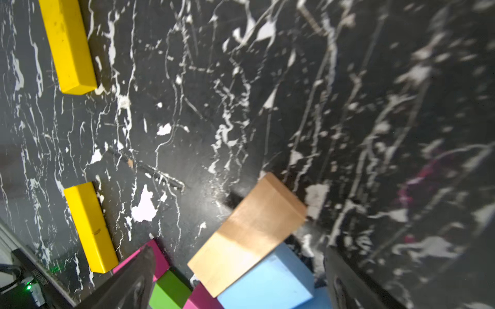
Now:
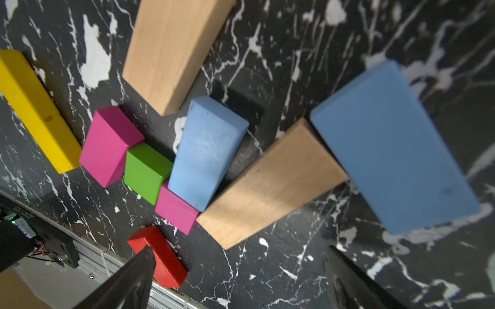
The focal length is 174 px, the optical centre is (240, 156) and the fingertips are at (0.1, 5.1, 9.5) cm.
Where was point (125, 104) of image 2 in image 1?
[159, 240]
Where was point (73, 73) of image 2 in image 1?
[126, 207]
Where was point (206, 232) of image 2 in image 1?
out of view
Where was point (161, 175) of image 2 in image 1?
[180, 307]
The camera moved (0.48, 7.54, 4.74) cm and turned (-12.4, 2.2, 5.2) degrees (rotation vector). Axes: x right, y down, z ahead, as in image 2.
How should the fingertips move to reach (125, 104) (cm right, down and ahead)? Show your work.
Same point in image 1: (159, 240)
Lens distortion: small, but non-square pixels can throw off triangulation
Depth by eye ~ 11.9 cm
Right of the camera ~ -7.8 cm
Down from the camera ~ -3.3 cm
From the fingertips = (right, down, depth) - fingertips = (-7.8, -3.3, 11.9) - (0.1, 5.1, 9.5) = (-7.9, -8.4, 2.4) cm
Would the fingertips close on that exact spot? no
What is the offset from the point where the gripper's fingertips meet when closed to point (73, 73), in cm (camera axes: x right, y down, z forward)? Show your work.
Same point in image 1: (126, 207)
Lens distortion: small, but non-square pixels can throw off triangulation
Depth by eye ~ 12.3 cm
Right of the camera ~ -11.8 cm
Down from the camera ~ -5.5 cm
From the fingertips = (right, down, depth) - fingertips = (-11.8, -5.5, 12.3) - (0.1, 5.1, 9.5) = (-11.9, -10.6, 2.8) cm
Would the fingertips close on that exact spot? no
